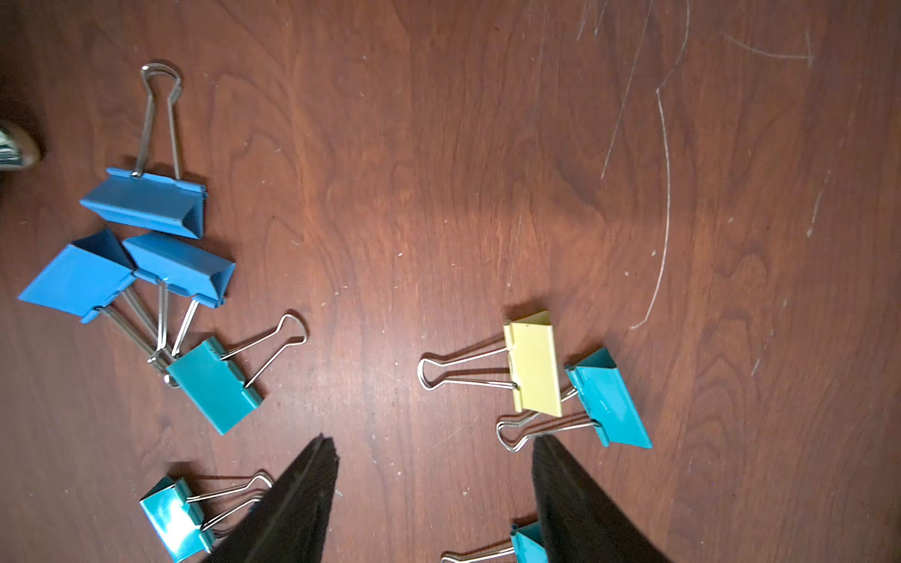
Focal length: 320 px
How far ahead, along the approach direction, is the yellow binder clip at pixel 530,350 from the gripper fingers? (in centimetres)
about 7.7 centimetres
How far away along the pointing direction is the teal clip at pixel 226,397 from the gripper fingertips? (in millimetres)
about 80 millimetres
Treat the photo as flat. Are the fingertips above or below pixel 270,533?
above
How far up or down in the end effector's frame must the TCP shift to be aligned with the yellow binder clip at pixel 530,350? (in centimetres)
2.4 centimetres down
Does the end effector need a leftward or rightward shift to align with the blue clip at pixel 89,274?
left
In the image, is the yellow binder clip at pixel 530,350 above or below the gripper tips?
above
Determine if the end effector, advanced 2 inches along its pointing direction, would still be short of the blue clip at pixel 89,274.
yes
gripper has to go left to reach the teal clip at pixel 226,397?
yes
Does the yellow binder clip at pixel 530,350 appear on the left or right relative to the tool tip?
right
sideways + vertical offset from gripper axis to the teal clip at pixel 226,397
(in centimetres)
13.1 centimetres left, then 6.2 centimetres down
